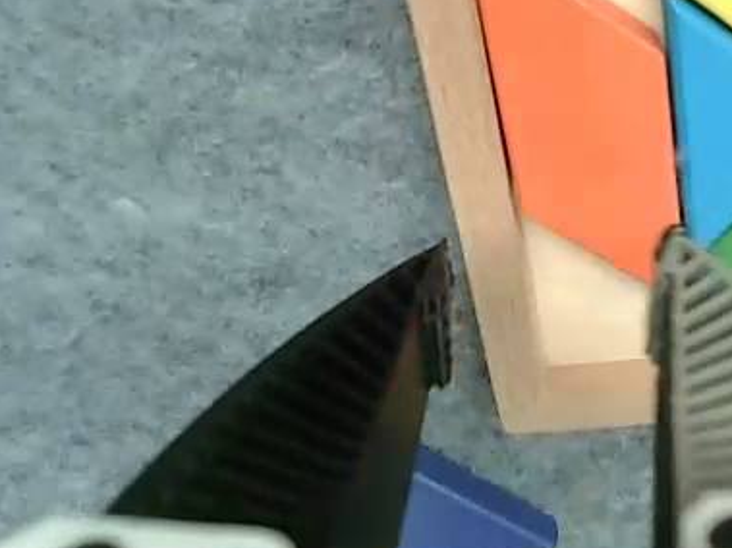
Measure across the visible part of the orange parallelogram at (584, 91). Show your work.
Physical span ≈ 2.6 cm
Edge pixels: (498, 107), (665, 77)
Apparent span = √((665 - 498)² + (107 - 77)²) = 170 px
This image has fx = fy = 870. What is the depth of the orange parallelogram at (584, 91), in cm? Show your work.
Depth = focal length × physical span / apparent span = 870 × 2.6 / 170 = 13.3 cm
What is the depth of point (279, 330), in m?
0.17
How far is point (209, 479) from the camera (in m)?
0.09
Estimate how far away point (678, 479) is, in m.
0.08
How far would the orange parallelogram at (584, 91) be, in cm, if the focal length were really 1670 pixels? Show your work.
Depth = focal length × physical span / apparent span = 1670 × 2.6 / 170 = 25.5 cm
